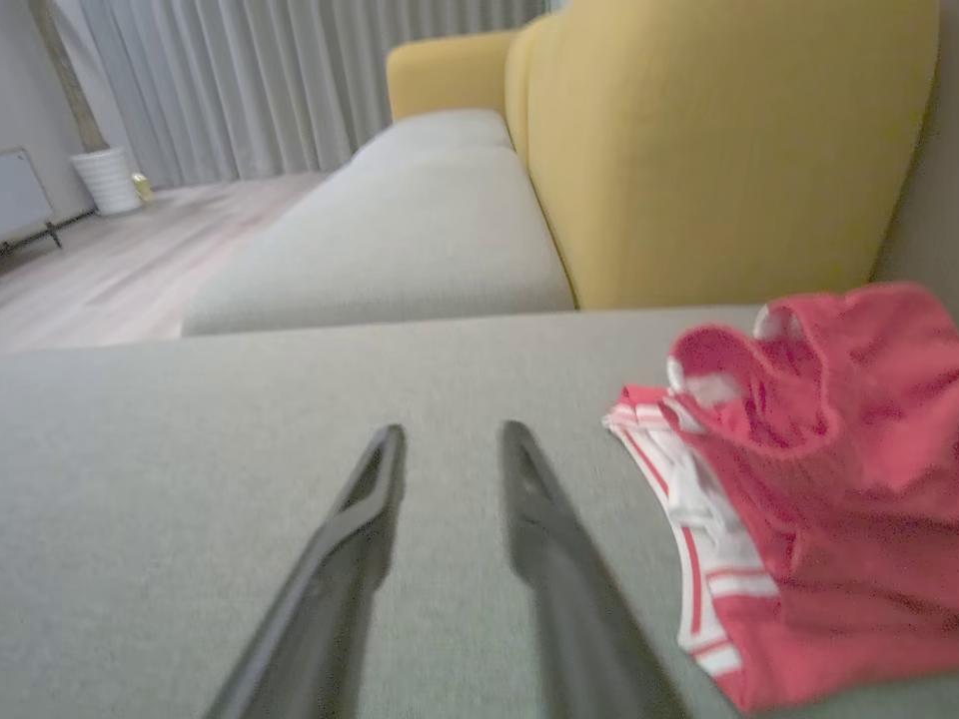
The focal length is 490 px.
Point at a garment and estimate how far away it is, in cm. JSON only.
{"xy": [856, 500], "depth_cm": 17.4}
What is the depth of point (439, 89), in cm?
254.2
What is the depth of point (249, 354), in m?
0.45
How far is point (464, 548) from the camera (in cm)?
24.7
